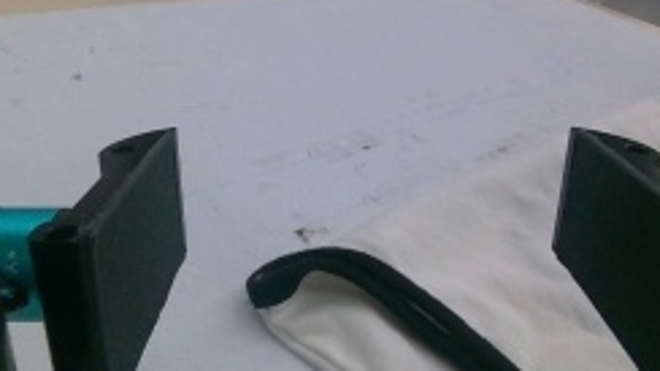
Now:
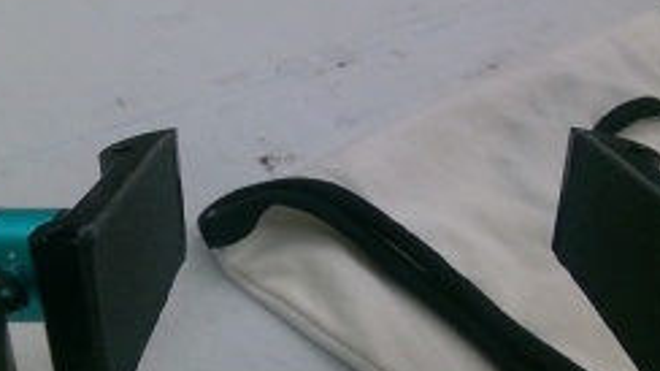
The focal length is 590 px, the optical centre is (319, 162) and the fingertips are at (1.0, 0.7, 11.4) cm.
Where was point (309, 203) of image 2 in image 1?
[343, 269]
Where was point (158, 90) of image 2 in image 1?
[204, 170]
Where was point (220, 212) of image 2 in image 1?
[265, 276]
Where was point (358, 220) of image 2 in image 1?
[386, 285]
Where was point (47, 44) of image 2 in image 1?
[106, 129]
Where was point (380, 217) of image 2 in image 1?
[405, 283]
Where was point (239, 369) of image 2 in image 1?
out of view
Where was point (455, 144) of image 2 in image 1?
[471, 219]
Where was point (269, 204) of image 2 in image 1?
[308, 269]
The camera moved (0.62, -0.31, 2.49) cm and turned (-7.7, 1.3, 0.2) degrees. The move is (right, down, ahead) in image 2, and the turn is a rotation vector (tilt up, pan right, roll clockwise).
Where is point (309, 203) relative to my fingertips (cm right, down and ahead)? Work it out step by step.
In image 1: (343, 269)
Lens distortion: small
Without the rotation = (343, 269) rotated by (7.7, -1.3, -0.2) degrees = (330, 188)
Parallax in x = 330 - 309 = 21 px
Pixels from centre = 330 - 319 = 11 px
Depth = (focal length · move right - pixels from centre · move ahead) / parallax = (590 · 0.62 - 11 · 2.49) / 21 = (365.8 - 27.39) / 21 = 338.41 / 21 = 16.1 cm
Right of the camera = (x - centre x) · depth / focal length = (309 - 319) · 16.1 / 590 = -0.3 cm
Down from the camera = (y - centre y) · depth / focal length = (203 - 162) · 16.1 / 590 = 1.1 cm
From the fingertips = (right, down, depth) - fingertips = (-0.3, 1.1, 16.1) - (1.0, 0.7, 11.4) = (-1.3, 0.4, 4.7) cm
Between the fingers? no
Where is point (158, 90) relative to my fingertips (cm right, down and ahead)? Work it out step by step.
In image 1: (204, 170)
Lens distortion: small
Without the rotation = (204, 170) rotated by (7.7, -1.3, -0.2) degrees = (189, 91)
Parallax in x = 189 - 158 = 31 px
Pixels from centre = 189 - 319 = -130 px
Depth = (focal length · move right - pixels from centre · move ahead) / parallax = (590 · 0.62 - (-130) · 2.49) / 31 = (365.8 - (-323.7)) / 31 = 689.5 / 31 = 22.2 cm
Right of the camera = (x - centre x) · depth / focal length = (158 - 319) · 22.2 / 590 = -6.1 cm
Down from the camera = (y - centre y) · depth / focal length = (90 - 162) · 22.2 / 590 = -2.7 cm
From the fingertips = (right, down, depth) - fingertips = (-6.1, -2.7, 22.2) - (1.0, 0.7, 11.4) = (-7.1, -3.4, 10.8) cm
Between the fingers? no
